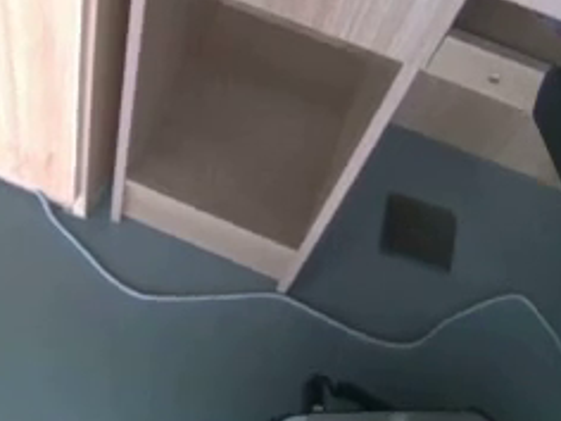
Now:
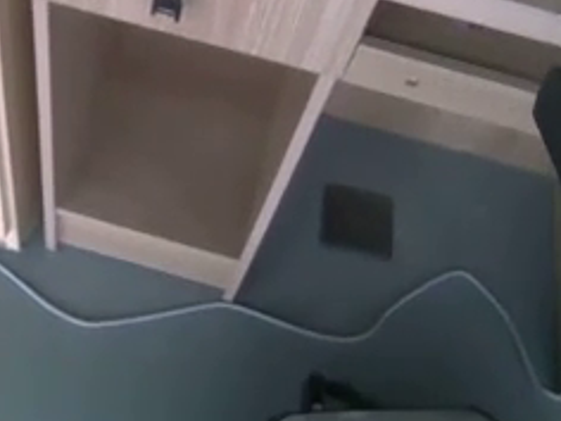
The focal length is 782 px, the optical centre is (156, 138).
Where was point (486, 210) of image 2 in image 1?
[554, 239]
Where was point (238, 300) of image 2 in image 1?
[291, 293]
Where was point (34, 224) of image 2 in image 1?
[102, 193]
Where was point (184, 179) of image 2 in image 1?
[254, 167]
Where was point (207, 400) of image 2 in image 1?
[253, 386]
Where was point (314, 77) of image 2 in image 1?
[398, 66]
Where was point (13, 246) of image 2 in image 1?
[79, 212]
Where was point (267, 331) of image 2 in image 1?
[316, 328]
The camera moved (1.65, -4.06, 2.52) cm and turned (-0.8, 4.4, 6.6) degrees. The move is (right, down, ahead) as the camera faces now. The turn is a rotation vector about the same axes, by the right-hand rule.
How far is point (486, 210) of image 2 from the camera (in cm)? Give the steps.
In image 1: (554, 239)
Lens distortion: small
With the camera's turn undone = (554, 239) rotated by (0.8, -4.4, -6.6) degrees = (489, 183)
Parallax in y = 183 - 210 = -27 px
Pixels from centre = 183 - 138 = 45 px
Depth = (focal length * move down - pixels from centre * move ahead) / parallax = (782 * (-4.06) - 45 * 2.52) / (-27) = (-3174.92 - 113.4) / (-27) = -3288.32 / (-27) = 121.8 cm
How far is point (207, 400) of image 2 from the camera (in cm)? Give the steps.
In image 1: (253, 386)
Lens distortion: small
With the camera's turn undone = (253, 386) rotated by (0.8, -4.4, -6.6) degrees = (219, 363)
Parallax in y = 363 - 400 = -37 px
Pixels from centre = 363 - 138 = 225 px
Depth = (focal length * move down - pixels from centre * move ahead) / parallax = (782 * (-4.06) - 225 * 2.52) / (-37) = (-3174.92 - 567) / (-37) = -3741.92 / (-37) = 101.1 cm
